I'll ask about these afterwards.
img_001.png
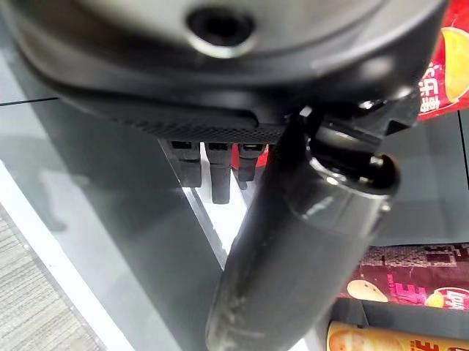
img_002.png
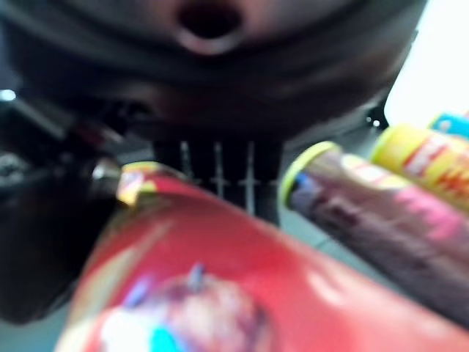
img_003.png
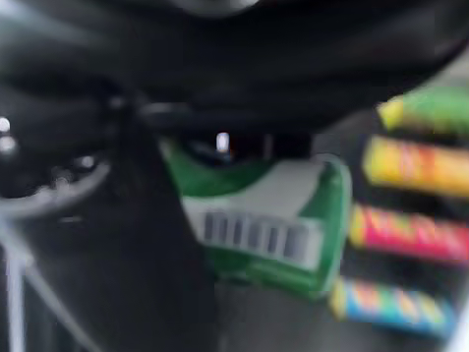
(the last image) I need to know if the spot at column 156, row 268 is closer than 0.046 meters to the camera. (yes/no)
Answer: no
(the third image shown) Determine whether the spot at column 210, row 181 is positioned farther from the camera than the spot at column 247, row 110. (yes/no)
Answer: yes
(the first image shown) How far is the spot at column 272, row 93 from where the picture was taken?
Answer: Roughly 0.051 meters.
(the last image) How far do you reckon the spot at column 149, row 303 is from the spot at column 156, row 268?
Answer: Roughly 0.009 meters in a straight line.
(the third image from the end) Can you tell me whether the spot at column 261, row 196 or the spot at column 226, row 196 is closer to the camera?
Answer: That would be the spot at column 261, row 196.
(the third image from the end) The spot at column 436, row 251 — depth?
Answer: It's about 0.218 meters away.
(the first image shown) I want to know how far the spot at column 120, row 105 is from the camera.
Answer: I'd say 0.055 meters.
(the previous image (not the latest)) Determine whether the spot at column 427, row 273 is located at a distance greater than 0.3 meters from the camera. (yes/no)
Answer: no
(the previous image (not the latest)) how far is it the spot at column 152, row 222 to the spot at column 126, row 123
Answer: That's roughly 0.030 meters.
